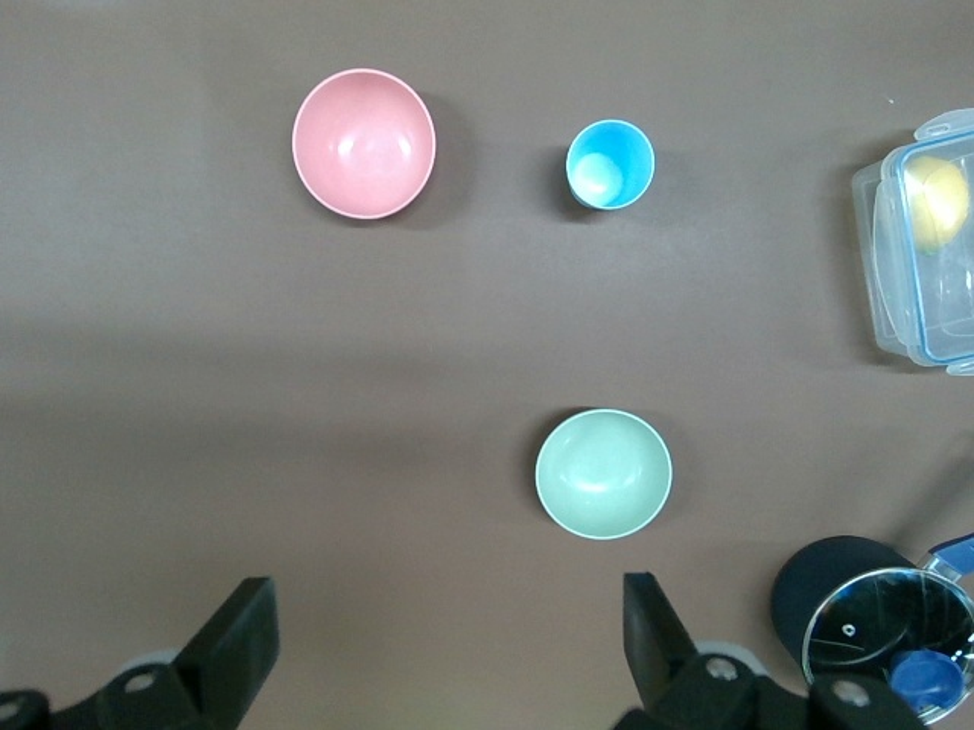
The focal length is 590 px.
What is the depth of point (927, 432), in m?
0.618
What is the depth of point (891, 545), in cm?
63.8
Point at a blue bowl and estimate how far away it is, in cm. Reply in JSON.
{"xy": [611, 166], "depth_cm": 59.0}
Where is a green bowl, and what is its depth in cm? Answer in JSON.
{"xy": [603, 472], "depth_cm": 63.2}
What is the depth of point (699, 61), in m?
0.575
